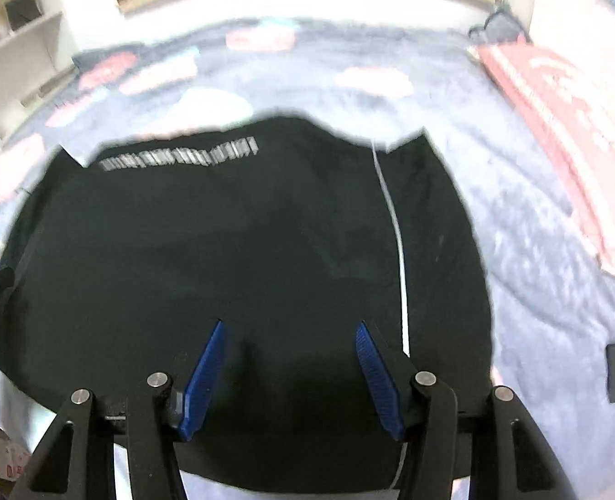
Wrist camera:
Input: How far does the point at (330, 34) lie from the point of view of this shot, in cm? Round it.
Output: Roughly 56 centimeters.
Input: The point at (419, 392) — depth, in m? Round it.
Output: The point at (419, 392) sits about 0.07 meters away.
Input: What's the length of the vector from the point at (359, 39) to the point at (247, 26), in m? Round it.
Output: approx 0.36 meters
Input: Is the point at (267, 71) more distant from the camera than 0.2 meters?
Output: Yes
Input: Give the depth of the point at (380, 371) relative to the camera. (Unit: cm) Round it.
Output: 8 centimeters.
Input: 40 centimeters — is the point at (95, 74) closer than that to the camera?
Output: No
